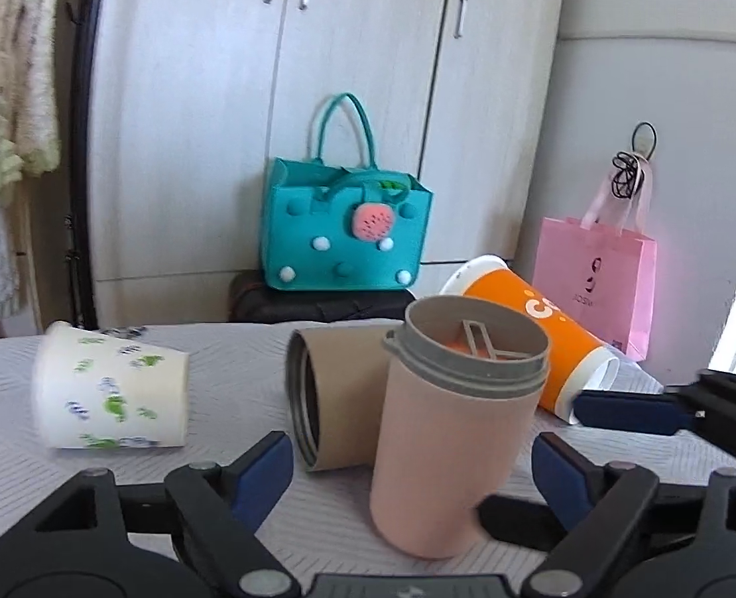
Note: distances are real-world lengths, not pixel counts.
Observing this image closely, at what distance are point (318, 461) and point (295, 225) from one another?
2.051ft

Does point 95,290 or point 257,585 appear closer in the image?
point 257,585

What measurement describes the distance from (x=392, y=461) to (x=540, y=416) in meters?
0.176

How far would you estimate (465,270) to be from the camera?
0.382 meters

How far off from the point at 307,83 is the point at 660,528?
3.183 ft

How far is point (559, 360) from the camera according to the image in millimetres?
317

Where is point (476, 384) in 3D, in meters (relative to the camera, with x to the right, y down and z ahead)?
(0.037, 0.029, 0.164)

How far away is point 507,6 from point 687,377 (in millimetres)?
926

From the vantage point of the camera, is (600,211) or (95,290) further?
(600,211)

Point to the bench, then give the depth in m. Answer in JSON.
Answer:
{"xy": [2, 498], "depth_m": 0.186}

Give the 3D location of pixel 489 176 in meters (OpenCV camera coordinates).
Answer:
(0.298, -0.310, 1.185)

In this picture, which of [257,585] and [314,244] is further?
[314,244]

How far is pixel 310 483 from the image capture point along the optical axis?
24.6 centimetres

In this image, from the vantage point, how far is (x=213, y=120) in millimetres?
862

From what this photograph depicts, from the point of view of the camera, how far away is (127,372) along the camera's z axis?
0.226m

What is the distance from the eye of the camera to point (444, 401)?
168 millimetres

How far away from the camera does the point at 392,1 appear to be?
35.39 inches

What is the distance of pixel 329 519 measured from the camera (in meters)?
0.224
